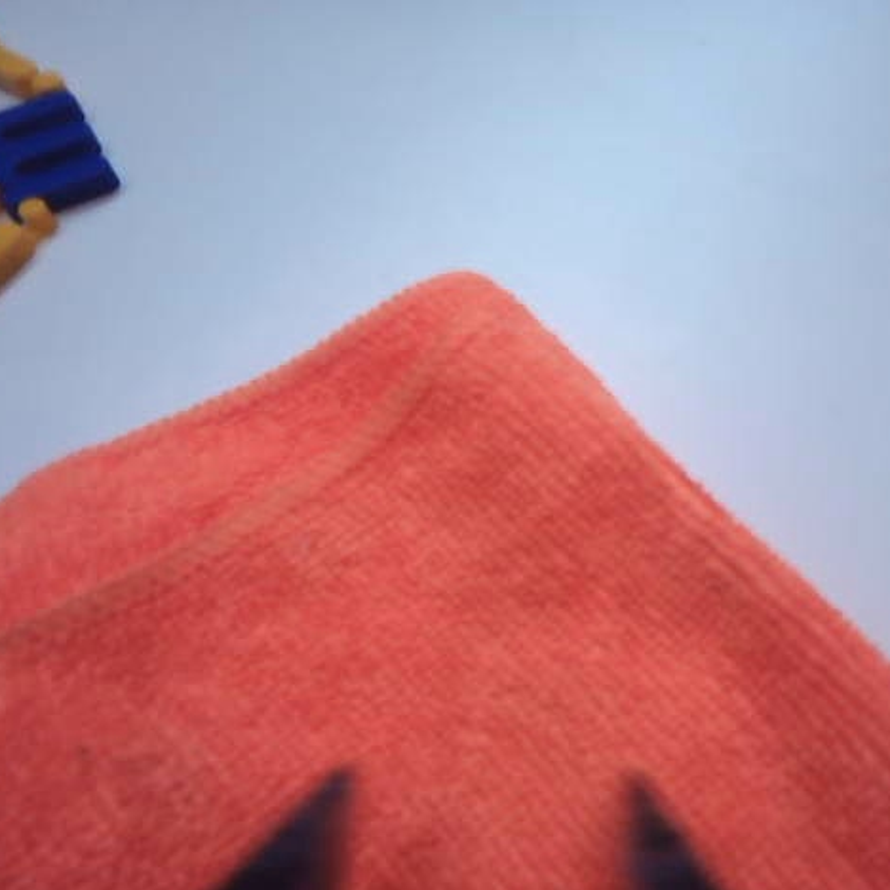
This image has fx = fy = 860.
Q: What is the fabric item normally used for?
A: Wiping and cleaning
Q: Which direction and how far sideways to align the fingertips with the cloth located at column 476, row 628? Measure in centimeters. Digits only. Use signs: + is left.
A: +0.6
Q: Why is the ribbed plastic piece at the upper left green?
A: It isn't green; the ribbed plastic piece at the upper left is dark blue.
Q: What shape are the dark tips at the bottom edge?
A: Pointed, roughly triangular
